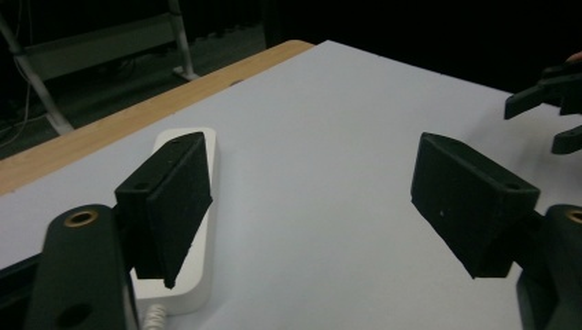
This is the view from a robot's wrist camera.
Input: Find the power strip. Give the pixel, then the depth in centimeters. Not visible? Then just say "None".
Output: (184, 292), 21 cm
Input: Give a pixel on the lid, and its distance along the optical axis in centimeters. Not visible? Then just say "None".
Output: None
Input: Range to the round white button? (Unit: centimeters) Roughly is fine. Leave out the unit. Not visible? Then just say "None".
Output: None
